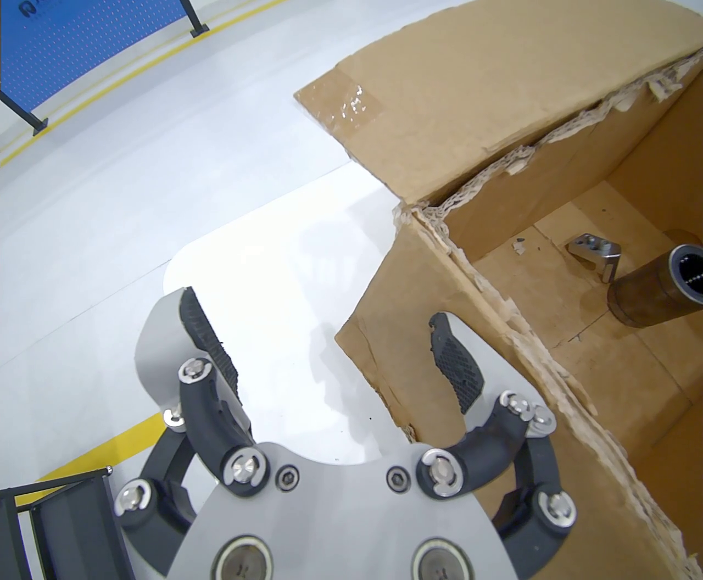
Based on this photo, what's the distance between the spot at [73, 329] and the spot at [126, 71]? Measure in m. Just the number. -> 1.985
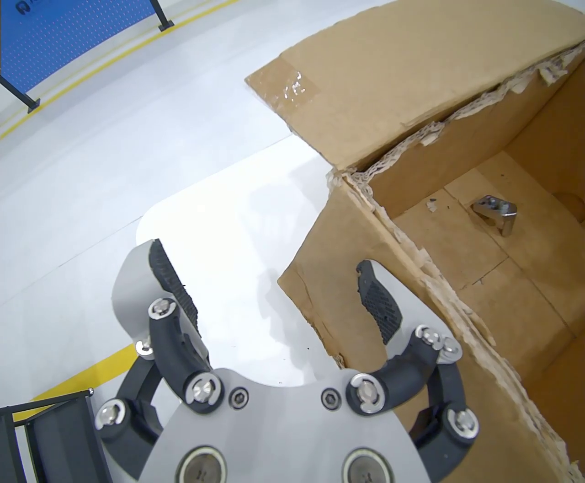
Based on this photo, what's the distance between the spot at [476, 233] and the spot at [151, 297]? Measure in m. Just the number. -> 0.334
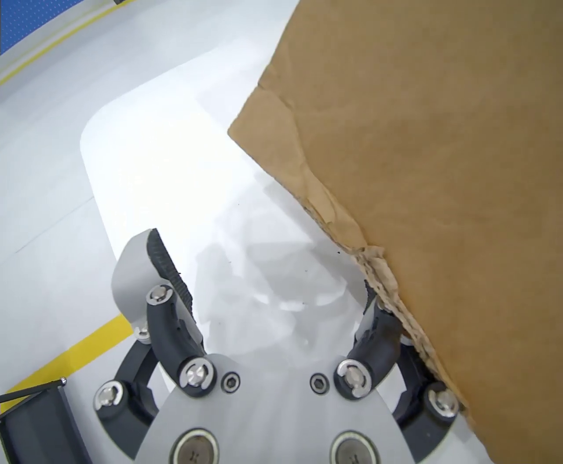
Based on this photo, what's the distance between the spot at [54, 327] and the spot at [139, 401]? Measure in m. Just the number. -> 1.166
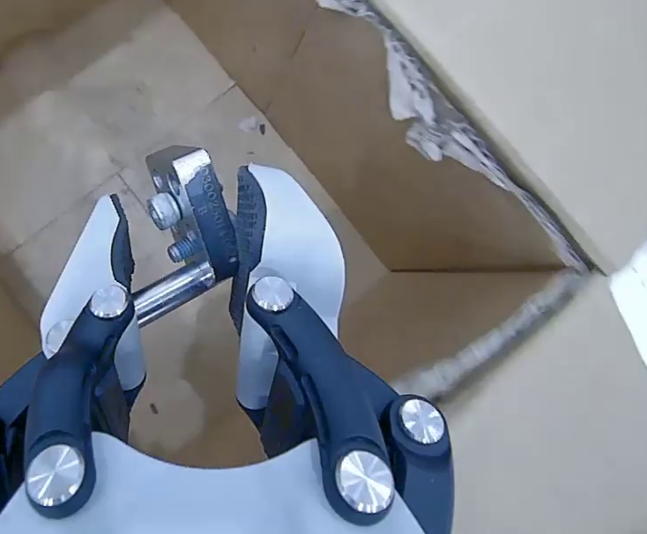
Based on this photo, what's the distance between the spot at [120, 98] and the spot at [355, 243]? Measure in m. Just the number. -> 0.203
